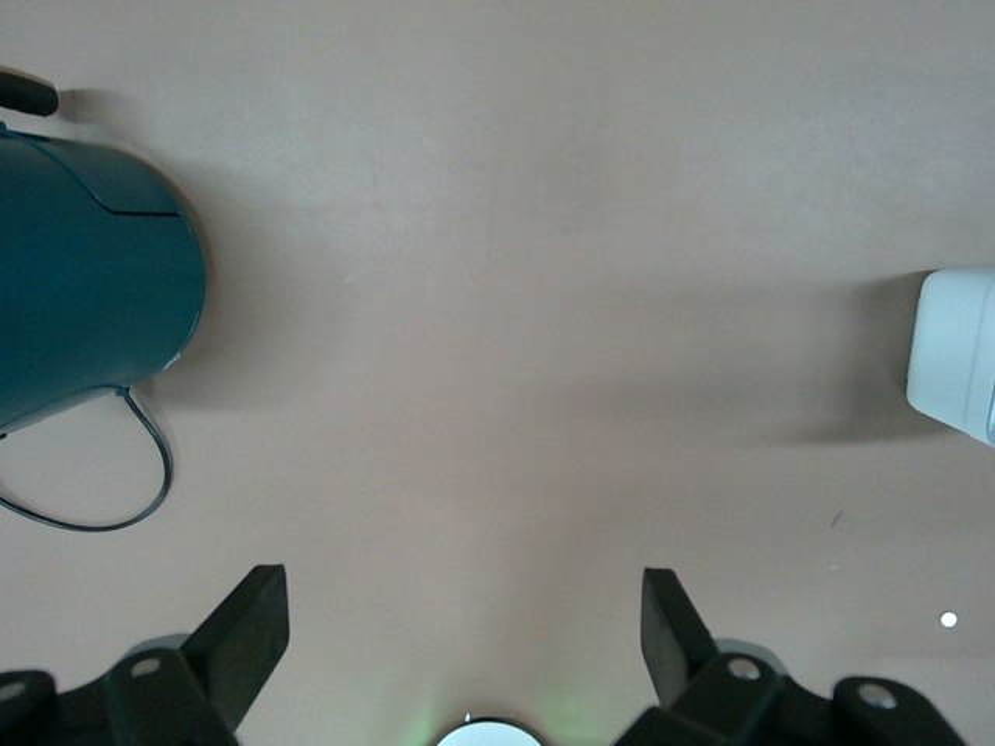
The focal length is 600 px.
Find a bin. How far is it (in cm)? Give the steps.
Position in the image: (956, 352)
Edge pixels: (950, 271), (950, 426)
Size in the image = 426 - 271 = 155 px
Real size ≈ 14.2 cm
Distance = focal length × real size / size in the image = 600 × 14.2 / 155 = 55.0 cm
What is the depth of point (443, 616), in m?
0.68
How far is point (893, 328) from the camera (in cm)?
59.3
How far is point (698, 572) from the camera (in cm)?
66.1
